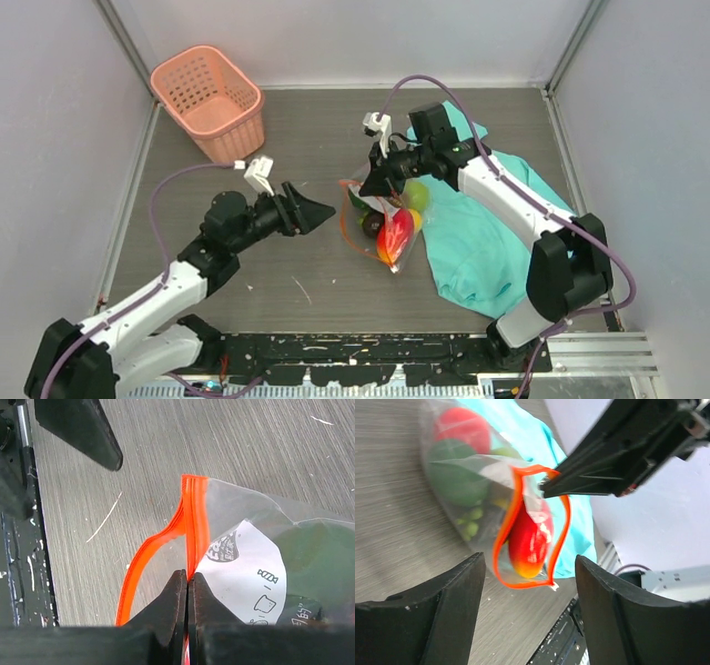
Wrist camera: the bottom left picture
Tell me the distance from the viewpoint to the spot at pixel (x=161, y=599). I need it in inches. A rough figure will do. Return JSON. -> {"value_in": 4}
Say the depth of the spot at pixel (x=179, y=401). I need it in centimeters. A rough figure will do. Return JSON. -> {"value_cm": 38}
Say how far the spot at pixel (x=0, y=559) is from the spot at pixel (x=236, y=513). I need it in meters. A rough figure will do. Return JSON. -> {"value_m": 0.34}
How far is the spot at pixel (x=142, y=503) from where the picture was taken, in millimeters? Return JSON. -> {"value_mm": 372}
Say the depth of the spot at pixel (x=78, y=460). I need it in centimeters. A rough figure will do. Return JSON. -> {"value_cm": 42}
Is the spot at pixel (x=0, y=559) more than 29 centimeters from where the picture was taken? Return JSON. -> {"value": true}
